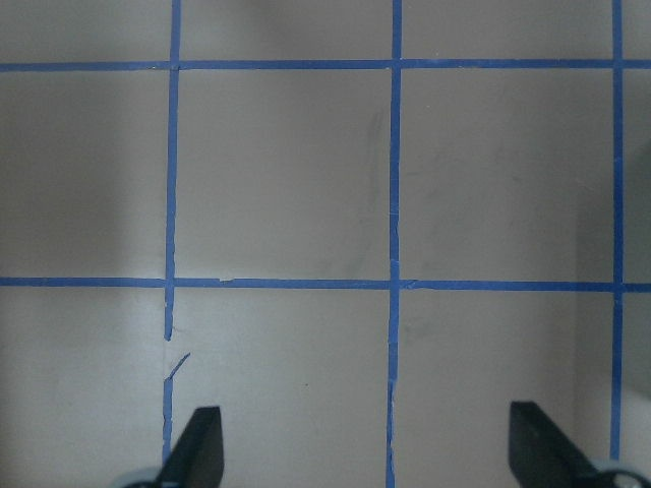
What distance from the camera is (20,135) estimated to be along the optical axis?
52.6 cm

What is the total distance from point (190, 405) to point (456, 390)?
0.291 metres

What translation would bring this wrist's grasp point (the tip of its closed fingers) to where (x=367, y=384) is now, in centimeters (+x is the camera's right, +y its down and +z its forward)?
(2.8, 9.7, 35.2)

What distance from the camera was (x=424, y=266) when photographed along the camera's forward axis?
510 millimetres

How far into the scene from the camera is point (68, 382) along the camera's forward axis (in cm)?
52.3

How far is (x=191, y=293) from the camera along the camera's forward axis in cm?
51.9

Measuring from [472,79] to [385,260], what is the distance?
21.8 cm

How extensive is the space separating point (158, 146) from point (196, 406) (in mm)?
290

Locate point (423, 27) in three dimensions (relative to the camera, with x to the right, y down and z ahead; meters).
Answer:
(0.100, -0.232, 0.512)

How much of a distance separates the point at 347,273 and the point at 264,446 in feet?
0.690

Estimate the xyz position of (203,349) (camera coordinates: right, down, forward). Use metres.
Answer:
(-0.141, 0.120, 0.518)

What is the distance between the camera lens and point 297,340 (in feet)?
1.689

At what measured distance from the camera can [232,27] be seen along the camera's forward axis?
519mm

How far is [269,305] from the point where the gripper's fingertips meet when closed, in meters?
0.365

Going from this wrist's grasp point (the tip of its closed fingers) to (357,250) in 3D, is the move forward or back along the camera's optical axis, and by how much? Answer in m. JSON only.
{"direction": "forward", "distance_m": 0.354}

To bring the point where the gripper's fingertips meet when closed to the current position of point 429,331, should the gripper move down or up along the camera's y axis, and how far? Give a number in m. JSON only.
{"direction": "down", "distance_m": 0.039}

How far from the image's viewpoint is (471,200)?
1.671 feet

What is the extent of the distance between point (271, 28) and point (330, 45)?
0.222 ft

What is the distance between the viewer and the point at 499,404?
506 millimetres

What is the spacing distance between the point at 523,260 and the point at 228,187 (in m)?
0.331

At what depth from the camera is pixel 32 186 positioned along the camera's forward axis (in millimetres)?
526

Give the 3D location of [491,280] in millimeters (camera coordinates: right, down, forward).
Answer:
(173, 42, 508)
